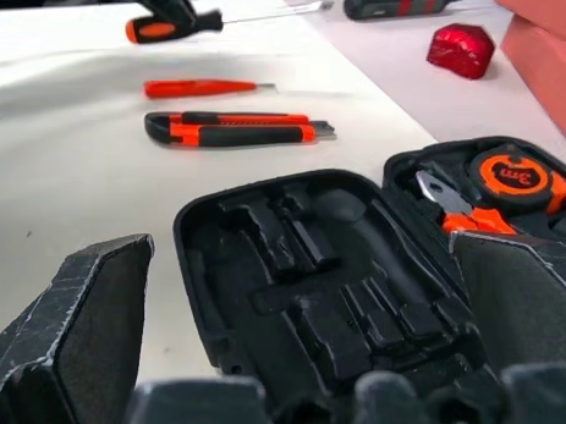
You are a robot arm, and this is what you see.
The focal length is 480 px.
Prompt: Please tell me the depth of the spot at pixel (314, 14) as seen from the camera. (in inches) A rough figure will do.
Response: 27 inches

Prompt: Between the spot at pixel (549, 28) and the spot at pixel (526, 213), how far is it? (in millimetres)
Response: 250 millimetres

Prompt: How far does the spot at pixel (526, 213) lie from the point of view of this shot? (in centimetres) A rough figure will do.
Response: 32 centimetres

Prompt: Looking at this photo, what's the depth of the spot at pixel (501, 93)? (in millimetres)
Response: 524 millimetres

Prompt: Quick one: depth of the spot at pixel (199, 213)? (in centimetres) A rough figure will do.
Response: 30 centimetres

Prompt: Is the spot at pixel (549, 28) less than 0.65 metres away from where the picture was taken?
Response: yes

